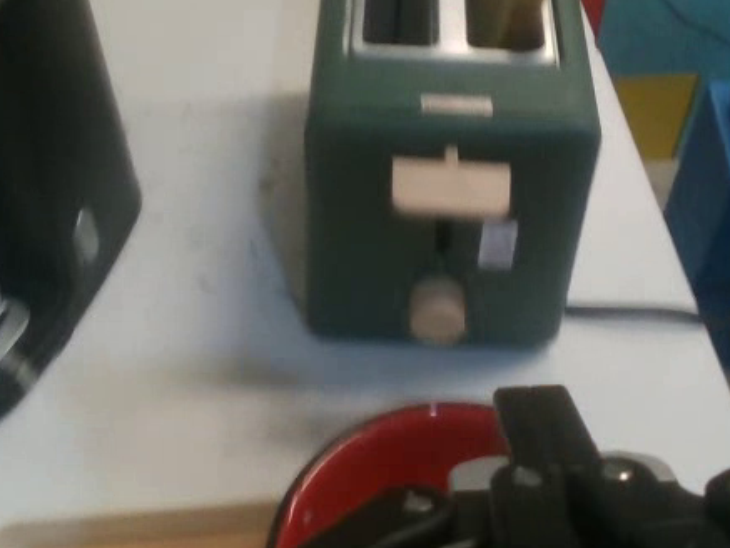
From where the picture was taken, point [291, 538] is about 444 mm away.
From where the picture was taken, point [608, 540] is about 129 mm away.
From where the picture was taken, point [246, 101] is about 682 mm away.
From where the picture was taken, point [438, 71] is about 441 mm away.
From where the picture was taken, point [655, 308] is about 584 mm away.
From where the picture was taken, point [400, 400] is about 536 mm away.
